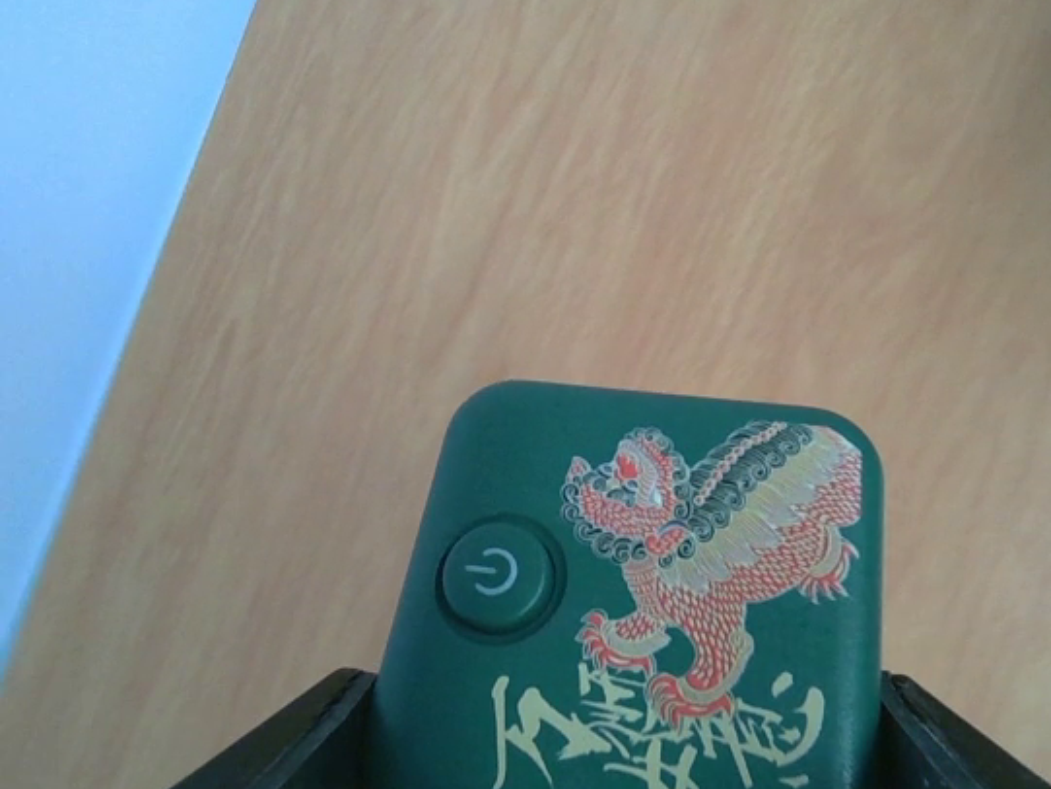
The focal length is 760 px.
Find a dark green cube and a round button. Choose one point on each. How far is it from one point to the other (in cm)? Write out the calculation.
Dark green cube: pixel (628, 686), depth ≈ 8.1 cm
Round button: pixel (498, 570), depth ≈ 8.6 cm
Gap across the image ≈ 1.9 cm
Depth gap = 8.6 - 8.1 = 0.5 cm
Distance = √(gap across the image² + depth gap²) = √(1.9² + 0.5²) = 2.0 cm
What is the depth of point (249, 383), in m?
0.386
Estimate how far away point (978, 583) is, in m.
0.275
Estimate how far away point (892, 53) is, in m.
0.306
